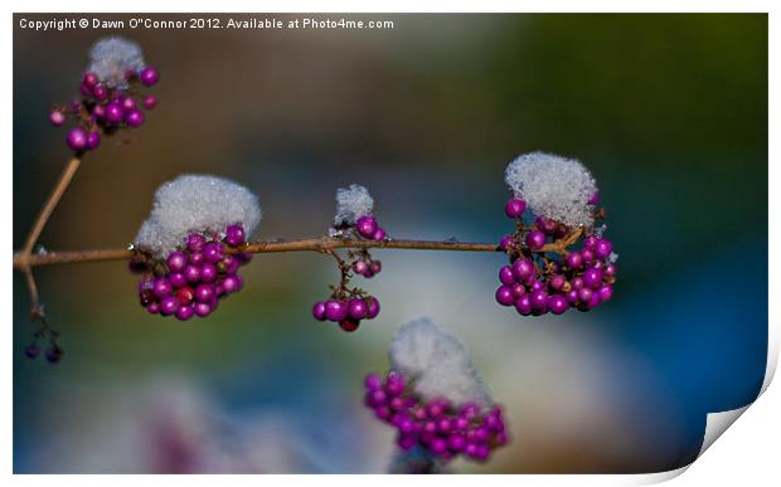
Q: Is the breadth of the snow-covered berry cluster near (554, 239) smaller than 0.011 m?
(A) Yes
(B) No
A: (B)
Q: how far is the thin twig near (286, 246) from the snow cap on berries near (197, 212) in real life
(A) 0.012 m
(B) 0.026 m
(C) 0.056 m
A: (B)
Q: How much length does the snow cap on berries near (197, 212) have (meters)?
A: 0.024 m
